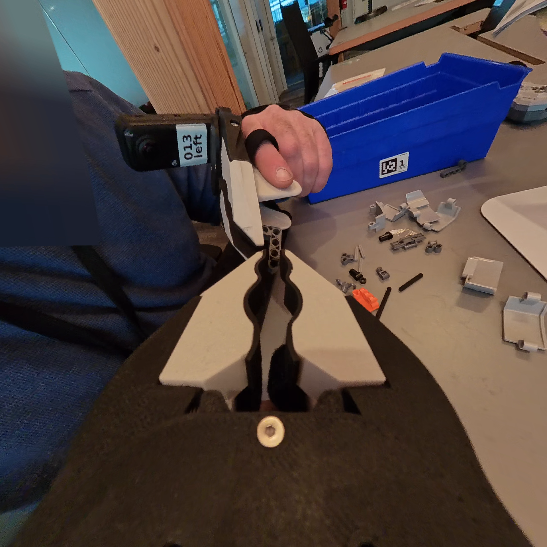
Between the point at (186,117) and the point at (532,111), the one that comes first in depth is the point at (186,117).
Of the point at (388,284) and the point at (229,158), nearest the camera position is the point at (229,158).
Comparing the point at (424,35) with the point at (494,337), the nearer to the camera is the point at (494,337).
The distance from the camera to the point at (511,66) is 283 millimeters.
